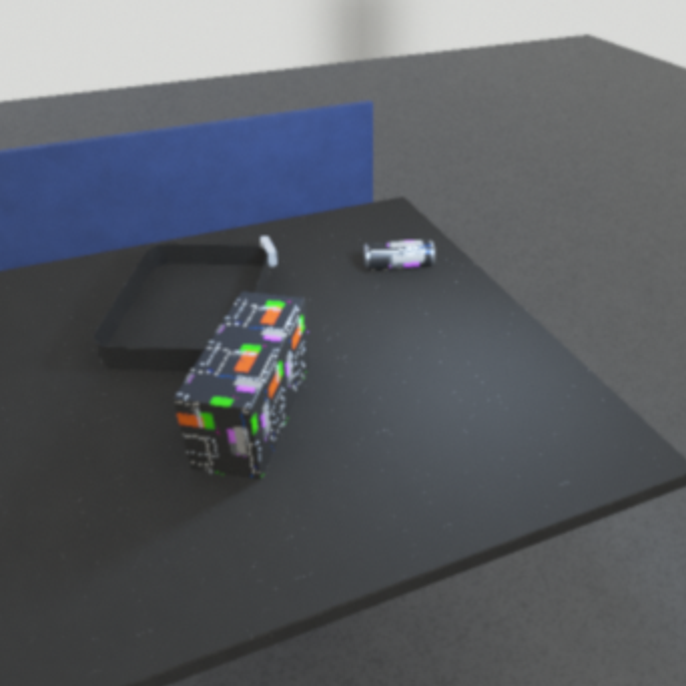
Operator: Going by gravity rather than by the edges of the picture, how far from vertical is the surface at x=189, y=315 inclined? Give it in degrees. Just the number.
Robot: 90
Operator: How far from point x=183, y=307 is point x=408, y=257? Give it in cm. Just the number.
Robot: 43
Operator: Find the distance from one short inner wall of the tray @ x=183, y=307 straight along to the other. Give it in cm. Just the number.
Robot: 33
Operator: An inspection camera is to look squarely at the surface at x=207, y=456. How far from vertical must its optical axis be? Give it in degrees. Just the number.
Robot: 90
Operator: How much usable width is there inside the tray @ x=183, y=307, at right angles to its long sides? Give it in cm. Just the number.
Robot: 24
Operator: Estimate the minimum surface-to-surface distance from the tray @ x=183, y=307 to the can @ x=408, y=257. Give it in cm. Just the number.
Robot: 19
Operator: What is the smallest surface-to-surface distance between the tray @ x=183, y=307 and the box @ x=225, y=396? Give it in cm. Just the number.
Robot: 1
